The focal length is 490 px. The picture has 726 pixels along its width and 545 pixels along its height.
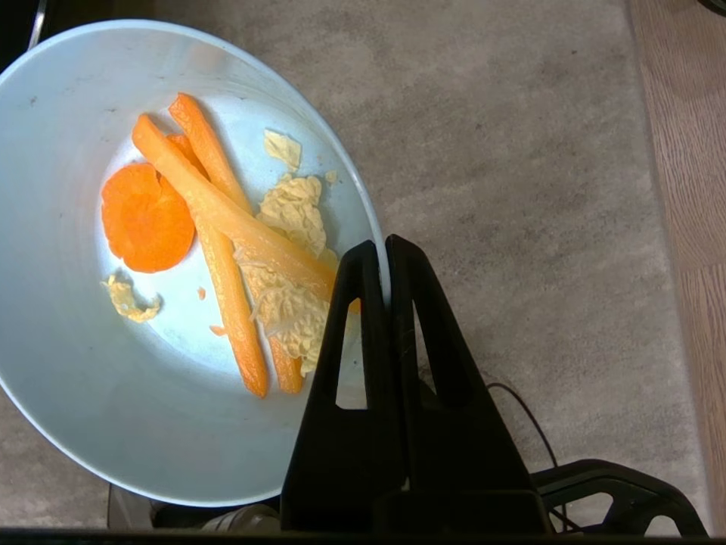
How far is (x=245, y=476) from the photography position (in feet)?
0.431

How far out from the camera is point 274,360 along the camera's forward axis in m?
0.145

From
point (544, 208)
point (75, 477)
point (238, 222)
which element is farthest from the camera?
point (75, 477)

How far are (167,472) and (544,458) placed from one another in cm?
85.4

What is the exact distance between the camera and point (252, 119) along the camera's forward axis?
14.3 centimetres

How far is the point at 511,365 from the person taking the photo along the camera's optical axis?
2.675 feet

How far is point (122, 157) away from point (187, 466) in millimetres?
95

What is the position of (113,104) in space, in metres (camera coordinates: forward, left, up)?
(0.137, 0.071, 0.048)

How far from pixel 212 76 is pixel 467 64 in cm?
64.5

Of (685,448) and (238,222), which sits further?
(685,448)

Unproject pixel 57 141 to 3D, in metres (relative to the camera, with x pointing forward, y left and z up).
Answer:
(0.138, 0.088, 0.038)

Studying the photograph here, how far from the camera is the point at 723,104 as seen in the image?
69.2 cm

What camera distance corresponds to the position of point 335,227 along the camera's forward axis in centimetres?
14.4

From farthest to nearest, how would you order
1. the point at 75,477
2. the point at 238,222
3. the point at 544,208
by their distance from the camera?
the point at 75,477 > the point at 544,208 > the point at 238,222

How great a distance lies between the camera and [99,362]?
0.480ft

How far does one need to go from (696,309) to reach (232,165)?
2.790 feet

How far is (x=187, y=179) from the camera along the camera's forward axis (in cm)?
13.9

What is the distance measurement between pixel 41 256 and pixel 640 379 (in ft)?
2.896

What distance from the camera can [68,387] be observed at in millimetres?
139

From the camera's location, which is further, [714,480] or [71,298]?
[714,480]

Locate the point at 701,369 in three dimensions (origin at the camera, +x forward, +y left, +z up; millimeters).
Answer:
(810, -541, -156)

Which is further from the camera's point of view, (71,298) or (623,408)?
(623,408)
